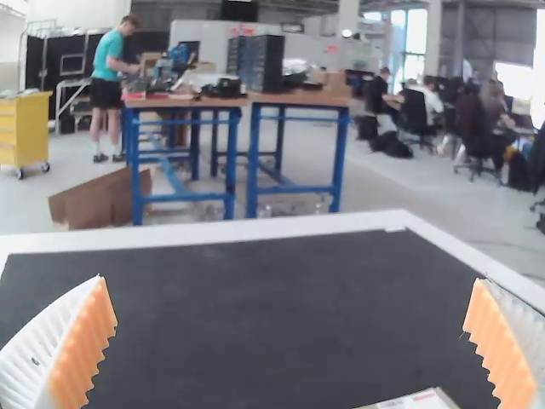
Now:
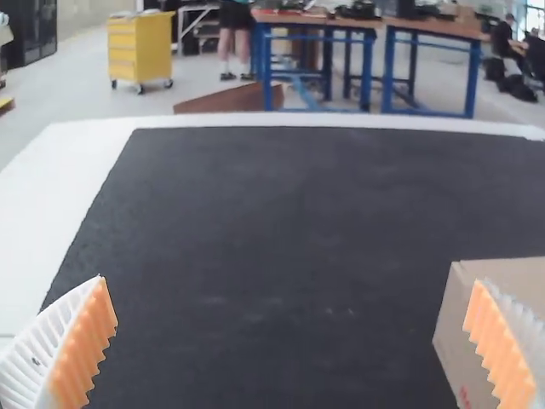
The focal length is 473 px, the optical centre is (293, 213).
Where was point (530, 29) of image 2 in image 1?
[406, 80]
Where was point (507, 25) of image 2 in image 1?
[381, 80]
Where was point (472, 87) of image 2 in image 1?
[340, 159]
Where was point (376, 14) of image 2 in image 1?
[242, 91]
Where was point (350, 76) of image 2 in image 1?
[217, 153]
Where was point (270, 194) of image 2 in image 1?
[131, 333]
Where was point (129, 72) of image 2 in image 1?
[10, 156]
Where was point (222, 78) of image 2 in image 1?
[95, 160]
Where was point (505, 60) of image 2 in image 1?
[379, 116]
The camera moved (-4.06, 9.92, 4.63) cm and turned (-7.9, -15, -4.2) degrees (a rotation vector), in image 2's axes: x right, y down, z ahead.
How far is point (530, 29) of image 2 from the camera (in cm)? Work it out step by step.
In image 1: (406, 80)
Lens distortion: too large to triangulate
Depth by eye ≈ 598.5 cm
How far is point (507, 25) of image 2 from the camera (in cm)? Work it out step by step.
In image 1: (381, 80)
Lens distortion: too large to triangulate
Depth by eye ≈ 597.6 cm
